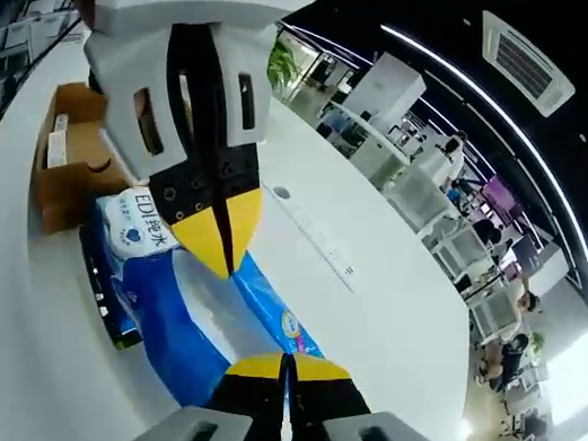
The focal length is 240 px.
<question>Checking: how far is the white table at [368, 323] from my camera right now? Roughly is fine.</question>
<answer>37 cm</answer>
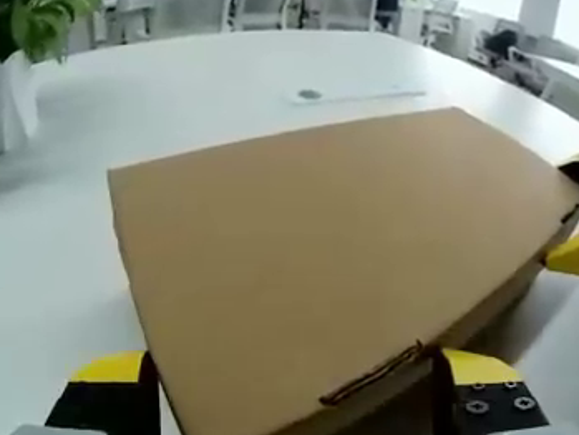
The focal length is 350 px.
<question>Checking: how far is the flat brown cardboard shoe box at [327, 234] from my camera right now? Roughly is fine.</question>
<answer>14 cm</answer>
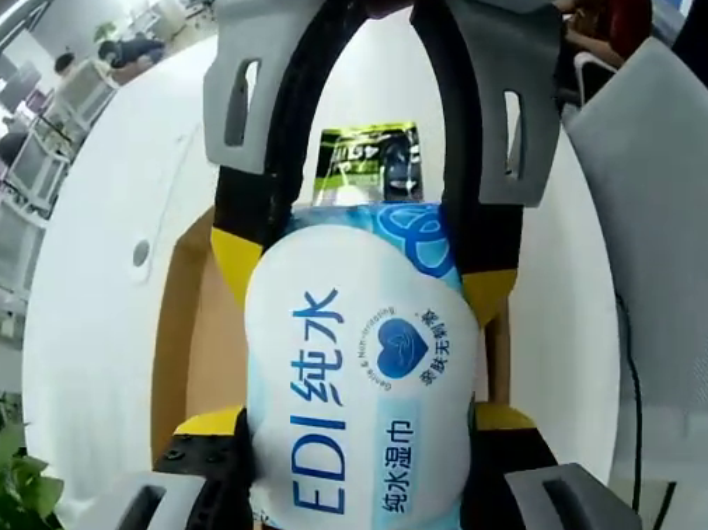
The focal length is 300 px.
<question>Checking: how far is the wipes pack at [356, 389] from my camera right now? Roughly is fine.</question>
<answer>8 cm</answer>
